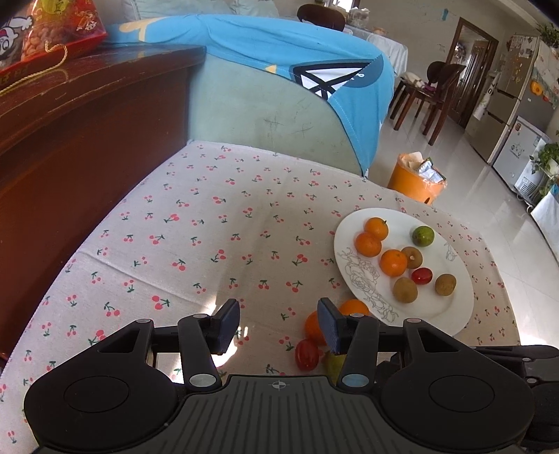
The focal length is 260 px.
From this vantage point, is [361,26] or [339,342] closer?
[339,342]

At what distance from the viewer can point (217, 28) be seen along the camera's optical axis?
294 millimetres

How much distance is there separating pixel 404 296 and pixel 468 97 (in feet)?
16.440

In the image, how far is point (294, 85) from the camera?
1.107 feet

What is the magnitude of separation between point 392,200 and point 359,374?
0.396 meters

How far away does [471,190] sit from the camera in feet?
4.870

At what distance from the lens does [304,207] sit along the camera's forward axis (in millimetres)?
347

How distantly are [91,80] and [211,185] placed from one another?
0.693 ft

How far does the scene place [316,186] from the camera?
1.282ft

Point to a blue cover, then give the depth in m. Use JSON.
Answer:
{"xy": [256, 43], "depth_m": 0.302}

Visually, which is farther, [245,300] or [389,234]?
[389,234]

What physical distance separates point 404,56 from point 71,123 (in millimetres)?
2565

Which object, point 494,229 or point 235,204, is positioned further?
point 494,229

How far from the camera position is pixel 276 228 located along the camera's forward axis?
0.305 m

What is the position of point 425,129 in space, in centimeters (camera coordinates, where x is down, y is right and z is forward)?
(-108.0, 138.7, 205.0)

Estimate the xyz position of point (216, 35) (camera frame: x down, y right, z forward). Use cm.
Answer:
(-31.9, -9.9, 30.1)

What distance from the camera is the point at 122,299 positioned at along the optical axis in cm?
20.1

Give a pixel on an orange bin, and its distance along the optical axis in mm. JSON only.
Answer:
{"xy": [414, 182], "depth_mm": 743}

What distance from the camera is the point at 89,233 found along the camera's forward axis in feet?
0.792

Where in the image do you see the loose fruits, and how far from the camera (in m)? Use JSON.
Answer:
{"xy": [307, 354], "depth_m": 0.195}
